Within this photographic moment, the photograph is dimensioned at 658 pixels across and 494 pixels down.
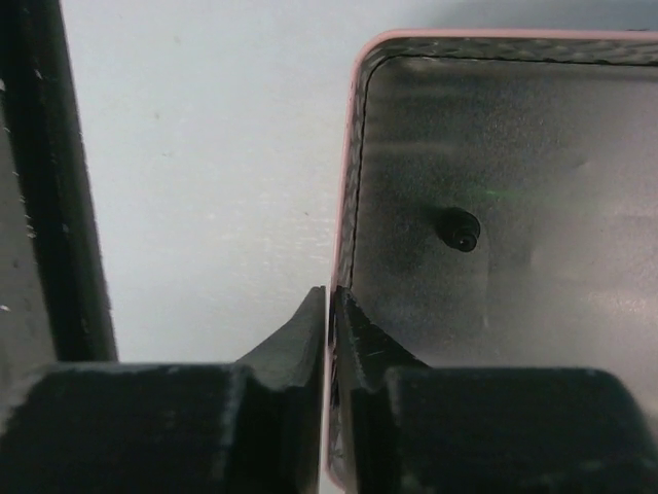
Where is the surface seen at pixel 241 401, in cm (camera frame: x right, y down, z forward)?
(-0.7, 1.2, 3.2)

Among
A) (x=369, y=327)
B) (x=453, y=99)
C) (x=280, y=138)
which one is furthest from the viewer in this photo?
(x=280, y=138)

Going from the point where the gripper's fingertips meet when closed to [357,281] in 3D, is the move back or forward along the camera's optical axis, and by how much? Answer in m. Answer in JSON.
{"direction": "forward", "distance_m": 0.037}

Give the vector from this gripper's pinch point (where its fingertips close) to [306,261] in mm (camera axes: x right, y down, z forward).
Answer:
(-12, -11, 43)

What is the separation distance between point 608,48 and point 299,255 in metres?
0.14

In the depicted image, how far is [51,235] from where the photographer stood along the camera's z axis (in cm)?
22.2

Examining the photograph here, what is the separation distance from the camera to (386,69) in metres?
0.16

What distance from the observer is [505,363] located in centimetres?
18.2

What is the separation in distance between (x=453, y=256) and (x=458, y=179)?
33 millimetres

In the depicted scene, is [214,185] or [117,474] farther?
[214,185]

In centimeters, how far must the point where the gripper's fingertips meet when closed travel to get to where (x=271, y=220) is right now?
5.8

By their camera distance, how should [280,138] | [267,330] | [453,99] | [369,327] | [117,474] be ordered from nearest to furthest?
[117,474] → [369,327] → [453,99] → [280,138] → [267,330]

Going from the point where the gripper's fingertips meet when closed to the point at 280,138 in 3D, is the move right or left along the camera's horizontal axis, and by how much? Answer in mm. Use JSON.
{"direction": "left", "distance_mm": 23}

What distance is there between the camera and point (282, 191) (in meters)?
0.18

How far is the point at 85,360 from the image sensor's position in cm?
24.3

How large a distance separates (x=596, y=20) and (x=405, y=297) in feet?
0.42

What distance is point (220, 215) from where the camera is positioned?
0.20 m

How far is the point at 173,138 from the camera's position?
0.623 feet

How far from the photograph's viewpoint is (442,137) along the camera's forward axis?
16.0 centimetres

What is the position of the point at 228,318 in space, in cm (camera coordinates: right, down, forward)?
(-5.5, 3.6, 21.1)

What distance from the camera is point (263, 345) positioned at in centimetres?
9.1

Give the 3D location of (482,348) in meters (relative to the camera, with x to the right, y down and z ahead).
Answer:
(0.068, 0.045, 0.183)

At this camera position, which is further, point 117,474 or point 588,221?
point 588,221

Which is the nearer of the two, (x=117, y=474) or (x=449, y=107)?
(x=117, y=474)

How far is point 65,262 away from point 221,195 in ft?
0.36

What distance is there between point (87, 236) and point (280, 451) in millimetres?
213

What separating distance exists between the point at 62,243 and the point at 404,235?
0.19m
